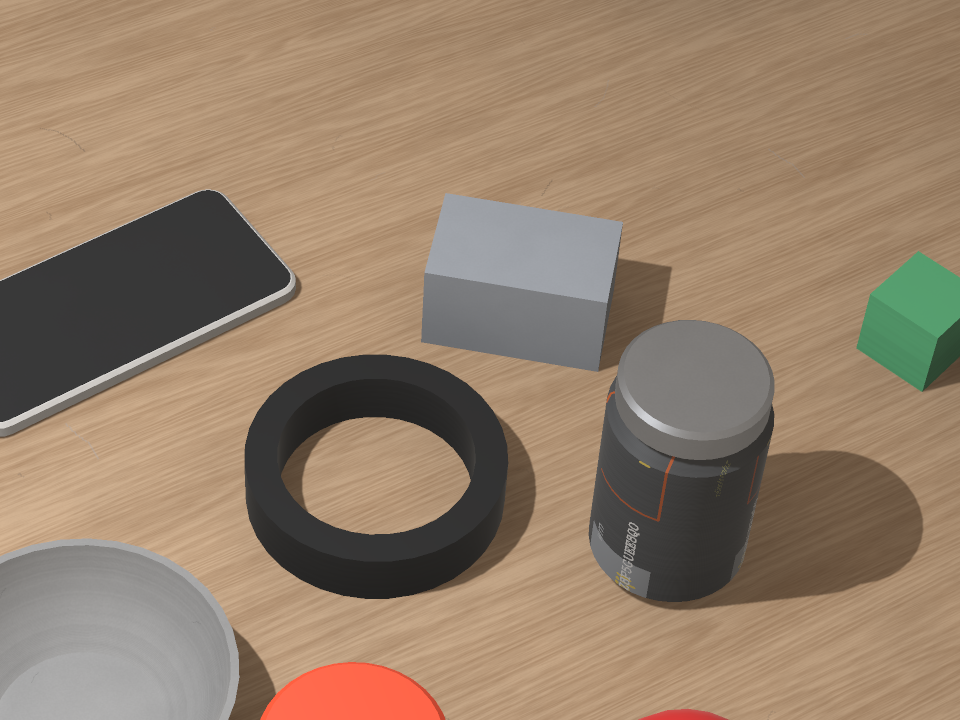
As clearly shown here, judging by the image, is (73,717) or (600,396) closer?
(73,717)

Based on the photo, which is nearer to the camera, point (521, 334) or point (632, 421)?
point (632, 421)

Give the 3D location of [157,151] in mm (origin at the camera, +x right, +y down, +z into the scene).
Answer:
(-141, -91, 1063)

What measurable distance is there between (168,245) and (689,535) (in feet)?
0.888

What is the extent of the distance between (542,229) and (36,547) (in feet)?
0.809

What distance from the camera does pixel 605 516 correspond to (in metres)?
0.900

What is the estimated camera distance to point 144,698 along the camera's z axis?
877 millimetres

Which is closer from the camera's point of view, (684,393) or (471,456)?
(684,393)

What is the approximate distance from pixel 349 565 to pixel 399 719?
0.176m

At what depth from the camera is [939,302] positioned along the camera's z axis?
0.982 metres

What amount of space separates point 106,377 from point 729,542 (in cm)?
25.9

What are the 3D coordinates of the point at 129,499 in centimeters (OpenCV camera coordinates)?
(-13.6, 5.4, 93.9)

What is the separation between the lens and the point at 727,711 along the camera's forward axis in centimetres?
89.0

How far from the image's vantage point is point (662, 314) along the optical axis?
101.6cm

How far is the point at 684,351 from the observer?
86.7cm

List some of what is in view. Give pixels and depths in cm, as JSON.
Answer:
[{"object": "block", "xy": [520, 282], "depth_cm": 96.6}]

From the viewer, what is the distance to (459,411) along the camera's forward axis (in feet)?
3.101

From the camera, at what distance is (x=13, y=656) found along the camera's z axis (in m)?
0.881
